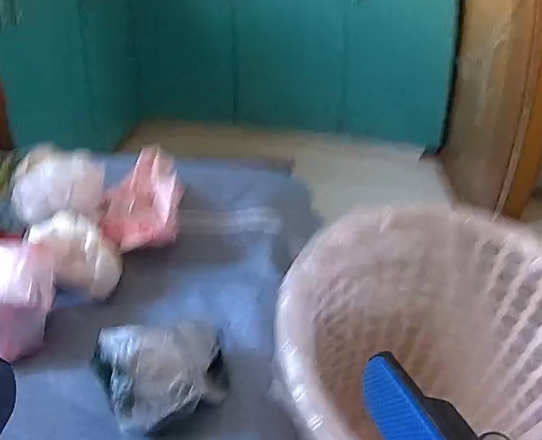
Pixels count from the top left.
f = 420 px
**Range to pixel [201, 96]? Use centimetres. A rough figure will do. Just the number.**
164

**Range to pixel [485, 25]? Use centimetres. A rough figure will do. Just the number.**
113

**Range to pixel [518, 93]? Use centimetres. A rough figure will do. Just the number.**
92

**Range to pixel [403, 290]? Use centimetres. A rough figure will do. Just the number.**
35

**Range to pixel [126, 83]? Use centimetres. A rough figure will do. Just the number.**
153

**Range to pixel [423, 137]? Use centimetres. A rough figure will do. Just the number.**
161

